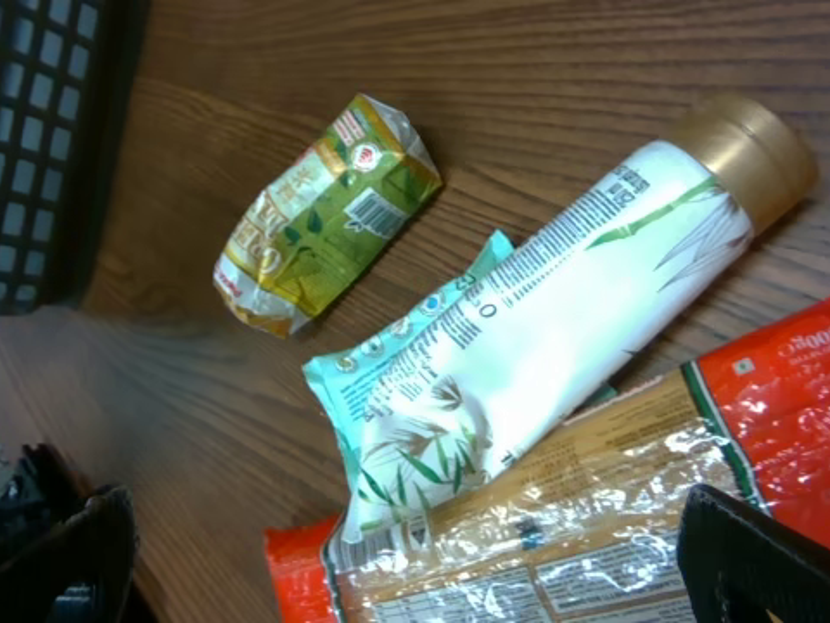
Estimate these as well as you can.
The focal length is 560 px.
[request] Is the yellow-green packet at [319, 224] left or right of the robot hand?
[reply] Should be left.
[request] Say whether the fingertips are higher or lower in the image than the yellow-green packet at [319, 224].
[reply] In the image, the fingertips appear lower than the yellow-green packet at [319, 224].
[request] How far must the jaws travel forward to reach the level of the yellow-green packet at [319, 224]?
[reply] Close to 209mm.
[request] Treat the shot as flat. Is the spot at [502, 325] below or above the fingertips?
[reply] The spot at [502, 325] appears above the fingertips in the shot.
